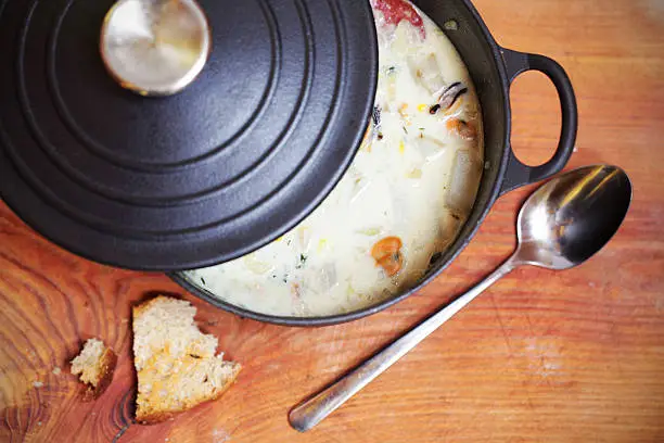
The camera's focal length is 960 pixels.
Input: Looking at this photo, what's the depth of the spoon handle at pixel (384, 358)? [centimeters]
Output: 53.1
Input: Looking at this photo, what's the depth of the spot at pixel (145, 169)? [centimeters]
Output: 42.8
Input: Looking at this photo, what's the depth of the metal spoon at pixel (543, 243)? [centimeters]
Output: 54.9
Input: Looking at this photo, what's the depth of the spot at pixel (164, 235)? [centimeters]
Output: 43.7
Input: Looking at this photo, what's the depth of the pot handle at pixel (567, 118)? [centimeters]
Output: 49.7
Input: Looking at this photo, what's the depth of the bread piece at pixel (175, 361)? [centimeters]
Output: 53.1
